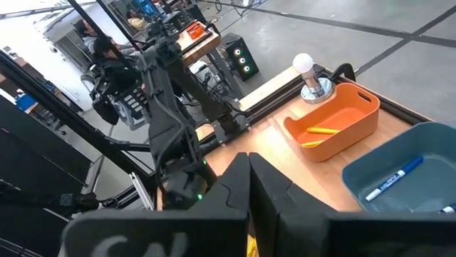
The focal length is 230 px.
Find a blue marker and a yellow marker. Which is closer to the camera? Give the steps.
Blue marker: at (417, 160), depth ≈ 44.4 cm
Yellow marker: at (314, 129), depth ≈ 63.6 cm
Comparison: 44.4 < 63.6
Closer: blue marker
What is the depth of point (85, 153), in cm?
365.1
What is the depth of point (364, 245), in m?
0.034
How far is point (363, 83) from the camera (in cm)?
191.7
